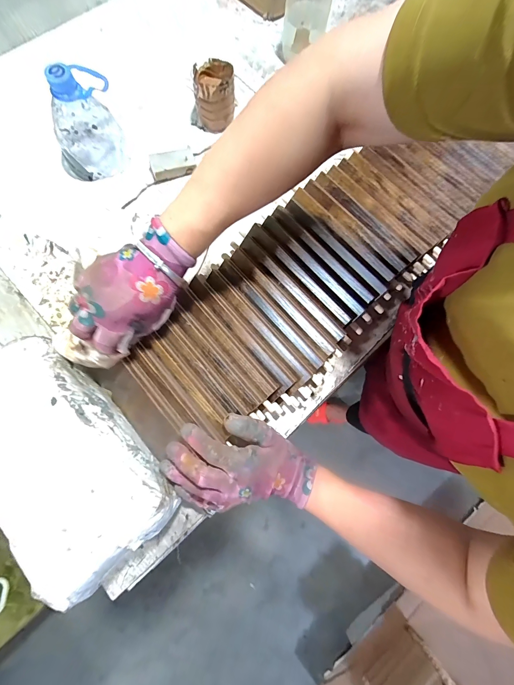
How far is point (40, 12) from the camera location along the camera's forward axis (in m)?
0.587

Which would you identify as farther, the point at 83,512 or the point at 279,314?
the point at 279,314

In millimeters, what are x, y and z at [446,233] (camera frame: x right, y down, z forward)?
(261, -150, 398)

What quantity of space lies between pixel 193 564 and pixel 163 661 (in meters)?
0.316

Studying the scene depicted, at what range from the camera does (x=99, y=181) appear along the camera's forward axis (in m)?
0.467

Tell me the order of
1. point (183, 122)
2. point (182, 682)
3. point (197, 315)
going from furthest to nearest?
point (182, 682) → point (183, 122) → point (197, 315)

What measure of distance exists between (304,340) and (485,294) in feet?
0.612

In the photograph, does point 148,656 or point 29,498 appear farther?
point 148,656

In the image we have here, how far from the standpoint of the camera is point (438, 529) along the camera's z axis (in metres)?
0.298

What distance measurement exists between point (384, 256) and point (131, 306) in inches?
12.95

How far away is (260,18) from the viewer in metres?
0.607

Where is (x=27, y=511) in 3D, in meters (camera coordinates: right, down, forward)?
(-0.201, 0.148, 0.252)

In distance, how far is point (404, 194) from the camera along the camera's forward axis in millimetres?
416

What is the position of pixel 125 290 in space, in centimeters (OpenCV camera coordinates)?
(-12.6, -4.9, 27.6)

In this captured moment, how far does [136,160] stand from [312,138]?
36.7 cm

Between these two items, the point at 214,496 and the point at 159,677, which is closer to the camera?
the point at 214,496

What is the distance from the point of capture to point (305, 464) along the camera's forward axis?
0.341 m

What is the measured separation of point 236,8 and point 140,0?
0.199 meters

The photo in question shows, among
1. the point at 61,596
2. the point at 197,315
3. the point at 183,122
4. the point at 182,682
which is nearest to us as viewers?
the point at 61,596

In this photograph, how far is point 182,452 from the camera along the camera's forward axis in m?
0.307

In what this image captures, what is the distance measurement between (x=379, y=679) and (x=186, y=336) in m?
1.287

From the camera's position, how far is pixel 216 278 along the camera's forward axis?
1.229 feet

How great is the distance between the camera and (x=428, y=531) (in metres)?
0.294
